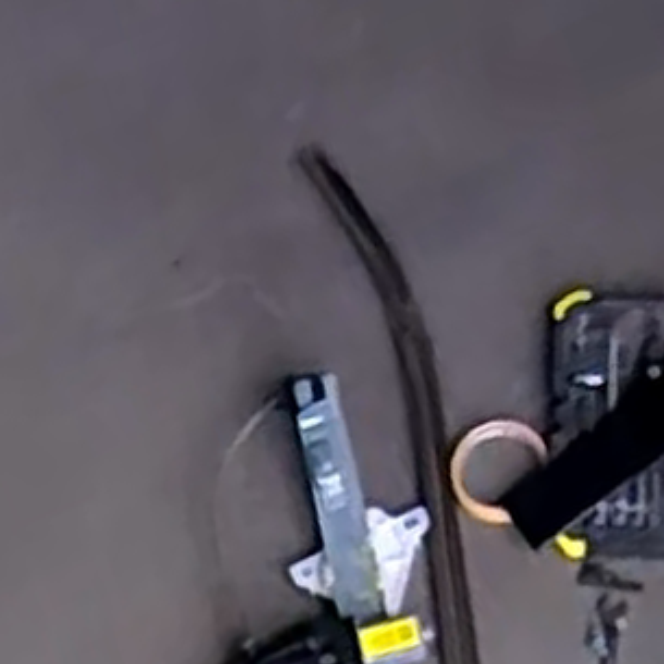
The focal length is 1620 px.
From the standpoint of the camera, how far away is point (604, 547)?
1.378 metres

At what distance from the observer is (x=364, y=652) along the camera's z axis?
51.89 inches

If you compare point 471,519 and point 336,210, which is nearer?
point 471,519

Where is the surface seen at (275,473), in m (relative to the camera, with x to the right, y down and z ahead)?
(-0.050, 0.125, 1.448)

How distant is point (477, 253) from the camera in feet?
5.054

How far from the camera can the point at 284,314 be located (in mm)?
1513

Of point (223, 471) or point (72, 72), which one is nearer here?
point (223, 471)

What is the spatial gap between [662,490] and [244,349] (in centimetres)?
40.3

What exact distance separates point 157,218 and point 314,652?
1.644ft

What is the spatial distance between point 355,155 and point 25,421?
16.40 inches

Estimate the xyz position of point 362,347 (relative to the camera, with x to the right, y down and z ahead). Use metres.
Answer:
(0.028, 0.014, 1.482)

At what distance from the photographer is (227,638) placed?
1.387 m

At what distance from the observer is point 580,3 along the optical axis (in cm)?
170.4

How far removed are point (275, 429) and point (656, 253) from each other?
395 millimetres

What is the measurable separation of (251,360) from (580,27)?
20.50 inches

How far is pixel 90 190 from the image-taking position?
5.441 ft

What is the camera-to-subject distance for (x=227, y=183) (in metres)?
1.622

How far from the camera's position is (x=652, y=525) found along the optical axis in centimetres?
137.4

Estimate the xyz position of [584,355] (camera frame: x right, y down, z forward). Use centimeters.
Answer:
(23.0, 2.2, 146.6)

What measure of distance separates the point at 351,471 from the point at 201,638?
0.624ft
